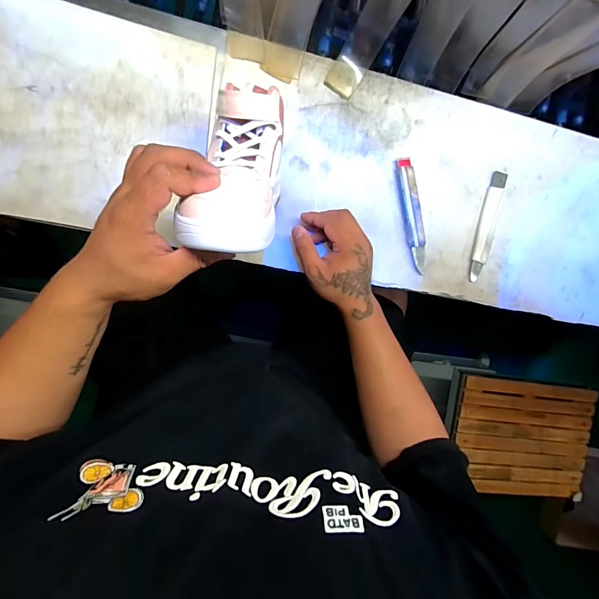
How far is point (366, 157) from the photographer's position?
52.8 cm

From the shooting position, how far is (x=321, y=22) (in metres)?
0.543

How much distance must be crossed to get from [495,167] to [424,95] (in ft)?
0.498

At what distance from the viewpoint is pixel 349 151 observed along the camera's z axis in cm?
52.4

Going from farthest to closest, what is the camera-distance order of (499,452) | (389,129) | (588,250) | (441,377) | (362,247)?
1. (441,377)
2. (499,452)
3. (588,250)
4. (389,129)
5. (362,247)

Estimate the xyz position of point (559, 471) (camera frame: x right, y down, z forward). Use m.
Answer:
(0.636, 0.420, 0.880)

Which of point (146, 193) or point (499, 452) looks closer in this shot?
point (146, 193)

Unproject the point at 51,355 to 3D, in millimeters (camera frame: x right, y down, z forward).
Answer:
(-220, 50, 328)

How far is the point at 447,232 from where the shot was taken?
21.73 inches

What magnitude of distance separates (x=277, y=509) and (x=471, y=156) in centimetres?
54.0

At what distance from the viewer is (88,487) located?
0.834ft

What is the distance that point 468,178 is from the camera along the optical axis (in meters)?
0.552

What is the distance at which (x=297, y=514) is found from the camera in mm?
262

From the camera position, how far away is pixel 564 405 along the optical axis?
2.854ft

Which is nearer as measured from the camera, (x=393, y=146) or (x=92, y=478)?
(x=92, y=478)

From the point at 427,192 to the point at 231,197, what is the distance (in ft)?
1.164

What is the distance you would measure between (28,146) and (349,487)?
54.4 cm

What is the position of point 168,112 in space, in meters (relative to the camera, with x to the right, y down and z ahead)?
(-0.172, -0.246, 0.488)

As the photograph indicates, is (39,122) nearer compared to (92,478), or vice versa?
(92,478)

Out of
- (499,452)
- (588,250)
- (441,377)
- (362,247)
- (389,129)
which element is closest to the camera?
(362,247)

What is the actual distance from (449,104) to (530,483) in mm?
870

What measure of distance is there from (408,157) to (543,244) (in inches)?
10.25

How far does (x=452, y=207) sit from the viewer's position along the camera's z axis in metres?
0.551
